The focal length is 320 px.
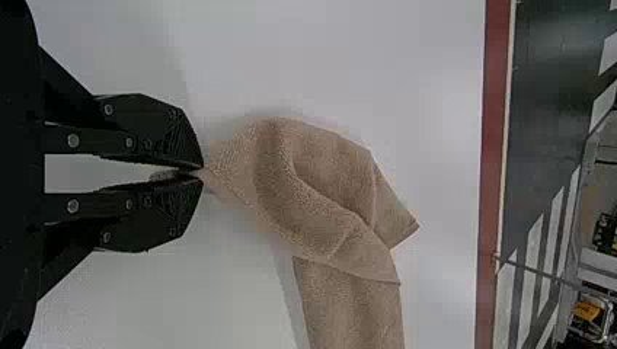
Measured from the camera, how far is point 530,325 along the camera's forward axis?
4971 mm

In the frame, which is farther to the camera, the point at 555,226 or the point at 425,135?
the point at 555,226

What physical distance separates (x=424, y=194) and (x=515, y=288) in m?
4.588

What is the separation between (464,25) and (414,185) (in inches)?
9.32

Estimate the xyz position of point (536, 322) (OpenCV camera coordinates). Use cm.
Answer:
(379.0, 248.5, 519.4)

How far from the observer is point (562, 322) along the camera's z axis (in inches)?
262.84

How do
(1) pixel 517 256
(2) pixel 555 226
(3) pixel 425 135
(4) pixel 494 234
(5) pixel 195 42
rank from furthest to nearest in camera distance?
(2) pixel 555 226 > (1) pixel 517 256 > (4) pixel 494 234 > (3) pixel 425 135 > (5) pixel 195 42

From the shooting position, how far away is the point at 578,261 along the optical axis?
6091 mm

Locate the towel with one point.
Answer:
(328, 197)

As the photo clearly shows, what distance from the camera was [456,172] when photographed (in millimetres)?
498

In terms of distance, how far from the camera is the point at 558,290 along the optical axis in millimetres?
6023

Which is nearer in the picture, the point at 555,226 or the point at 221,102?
the point at 221,102

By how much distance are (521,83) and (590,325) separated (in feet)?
23.603

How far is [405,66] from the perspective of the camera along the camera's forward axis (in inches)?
14.64

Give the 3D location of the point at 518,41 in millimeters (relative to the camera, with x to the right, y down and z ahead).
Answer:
(1777, -1117, 2639)

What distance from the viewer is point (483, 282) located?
3.161 m

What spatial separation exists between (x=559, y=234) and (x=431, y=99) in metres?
6.280

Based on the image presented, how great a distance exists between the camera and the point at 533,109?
3208mm
